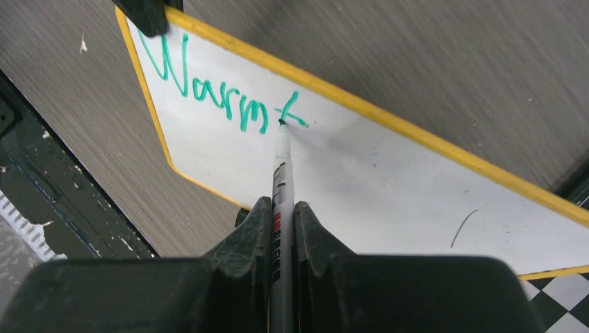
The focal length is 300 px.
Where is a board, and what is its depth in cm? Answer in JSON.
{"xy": [408, 197], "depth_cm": 18.6}
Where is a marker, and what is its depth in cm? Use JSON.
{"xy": [283, 186], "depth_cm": 13.8}
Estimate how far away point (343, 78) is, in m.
0.32
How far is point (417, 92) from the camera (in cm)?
31.3
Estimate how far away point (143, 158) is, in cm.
35.4
